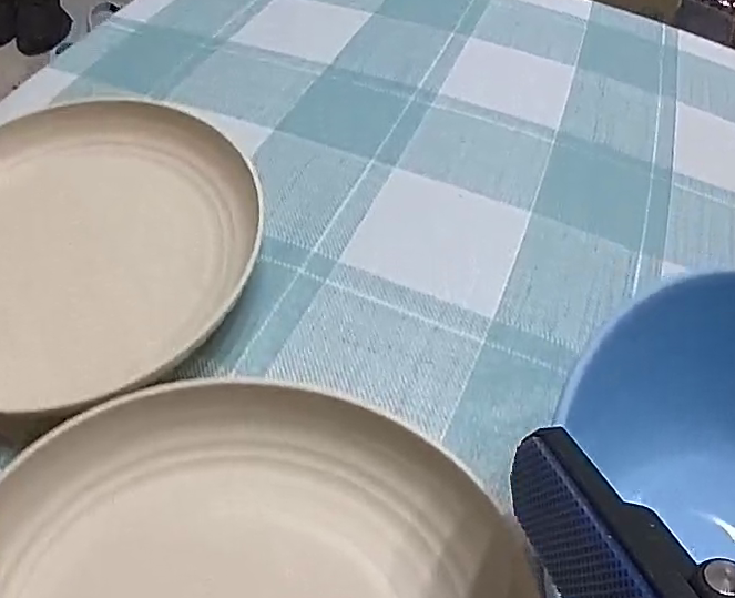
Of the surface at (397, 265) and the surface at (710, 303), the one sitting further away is the surface at (397, 265).
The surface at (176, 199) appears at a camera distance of 328 mm.
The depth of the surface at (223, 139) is 326 mm.
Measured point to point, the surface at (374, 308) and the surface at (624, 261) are 130 mm apart.
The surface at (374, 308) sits 300 mm from the camera.
